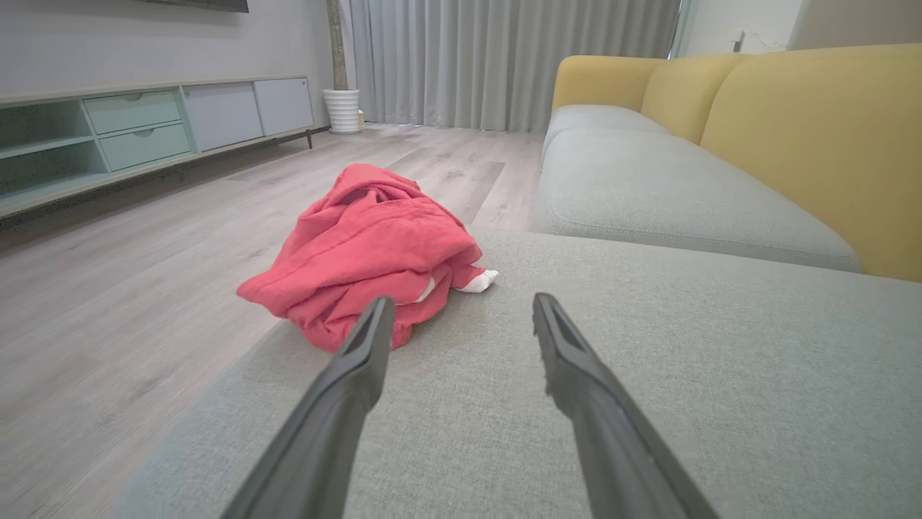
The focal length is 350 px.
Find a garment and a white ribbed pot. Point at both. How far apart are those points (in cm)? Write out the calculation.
Garment: pixel (376, 242), depth: about 27.5 cm
White ribbed pot: pixel (341, 98), depth: about 311.7 cm
Gap across the image: about 185.3 cm
Depth gap = 311.7 - 27.5 = 284.2 cm
Total distance = sqrt(gap across the image^2 + depth gap^2) = sqrt(185.3^2 + 284.2^2) = 339.3 cm
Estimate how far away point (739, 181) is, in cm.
80.8
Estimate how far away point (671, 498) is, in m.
0.052
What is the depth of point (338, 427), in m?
0.067
